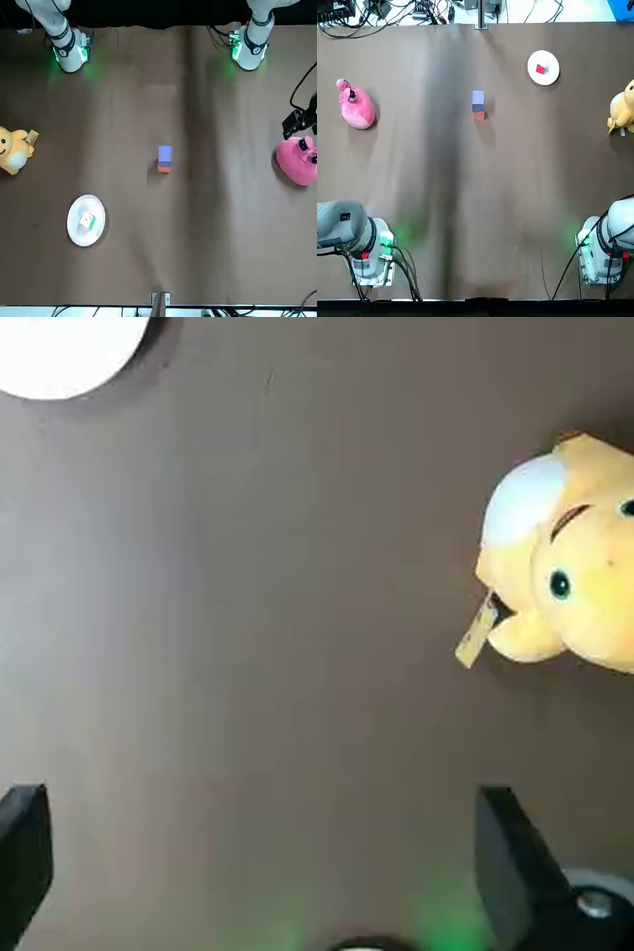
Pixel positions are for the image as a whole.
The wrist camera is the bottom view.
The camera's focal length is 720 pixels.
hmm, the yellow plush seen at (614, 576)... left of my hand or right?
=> Right.
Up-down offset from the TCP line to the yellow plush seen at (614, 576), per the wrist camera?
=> 0.6 centimetres up.
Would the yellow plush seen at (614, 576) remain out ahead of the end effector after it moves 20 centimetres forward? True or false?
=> True.
